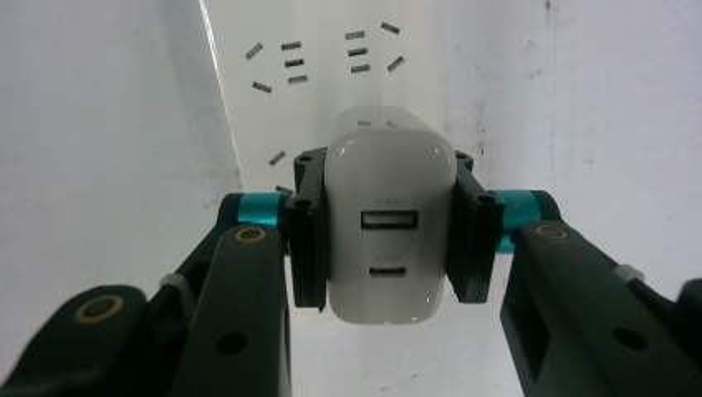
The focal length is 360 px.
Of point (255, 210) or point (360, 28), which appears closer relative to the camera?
point (255, 210)

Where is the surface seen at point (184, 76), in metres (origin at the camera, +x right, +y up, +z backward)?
(-0.076, 0.056, -0.165)

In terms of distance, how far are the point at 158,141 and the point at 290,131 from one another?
7.1 centimetres

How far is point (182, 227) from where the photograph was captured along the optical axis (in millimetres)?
179

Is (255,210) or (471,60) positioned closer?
(255,210)

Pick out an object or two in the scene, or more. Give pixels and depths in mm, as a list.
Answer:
- charger [384, 224]: 93 mm

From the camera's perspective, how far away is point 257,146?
14.5 centimetres

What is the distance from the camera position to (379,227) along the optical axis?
93mm

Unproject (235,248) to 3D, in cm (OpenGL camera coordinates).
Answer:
(-2.2, -1.0, -6.9)

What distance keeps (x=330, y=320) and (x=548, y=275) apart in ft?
0.50

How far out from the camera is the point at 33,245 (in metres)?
0.17

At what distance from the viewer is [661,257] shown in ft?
0.68

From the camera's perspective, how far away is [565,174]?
19.2 cm

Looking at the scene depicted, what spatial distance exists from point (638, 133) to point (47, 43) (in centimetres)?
29.1

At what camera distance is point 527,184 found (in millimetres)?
191

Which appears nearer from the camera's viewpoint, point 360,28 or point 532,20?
point 360,28

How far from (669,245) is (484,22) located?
0.553 ft

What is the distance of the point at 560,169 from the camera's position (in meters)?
0.19
